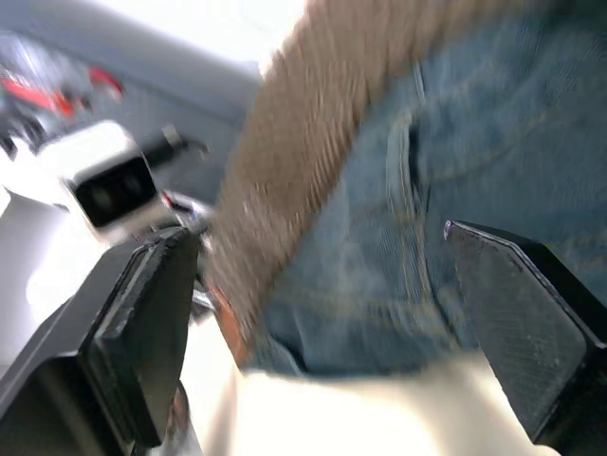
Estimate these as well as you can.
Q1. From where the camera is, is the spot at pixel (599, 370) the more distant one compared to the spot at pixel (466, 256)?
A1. no

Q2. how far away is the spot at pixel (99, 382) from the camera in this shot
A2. 5.7 centimeters

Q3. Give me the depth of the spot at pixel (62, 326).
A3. 5.8 centimeters

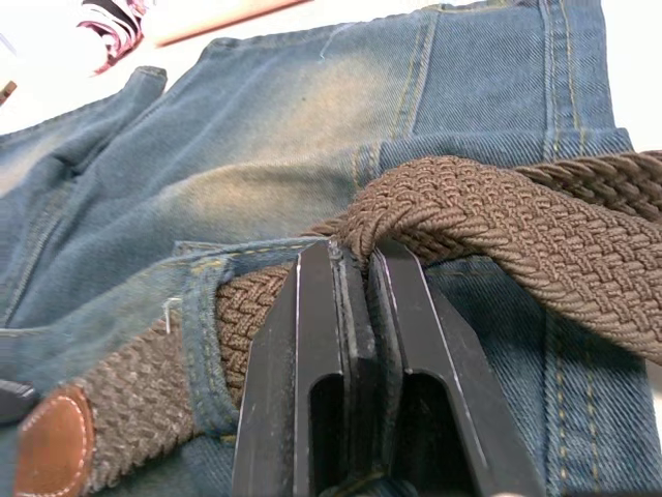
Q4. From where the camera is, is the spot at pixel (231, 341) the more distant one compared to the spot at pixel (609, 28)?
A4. no

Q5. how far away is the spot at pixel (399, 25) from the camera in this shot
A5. 24.9 centimeters

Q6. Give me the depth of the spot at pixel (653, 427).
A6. 7.9 centimeters

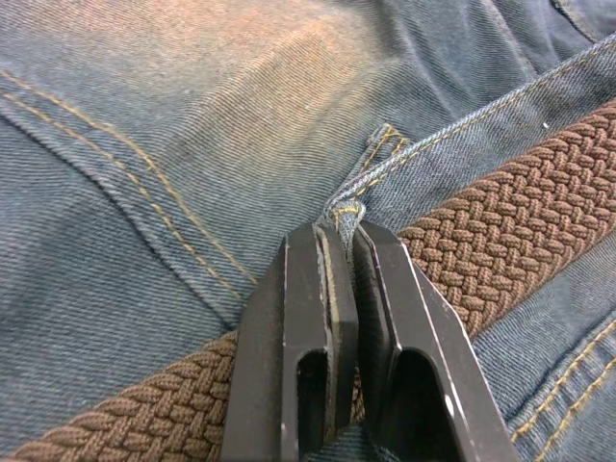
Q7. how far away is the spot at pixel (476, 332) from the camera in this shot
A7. 8.6 centimeters

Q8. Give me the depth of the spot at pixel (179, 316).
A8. 8.7 centimeters

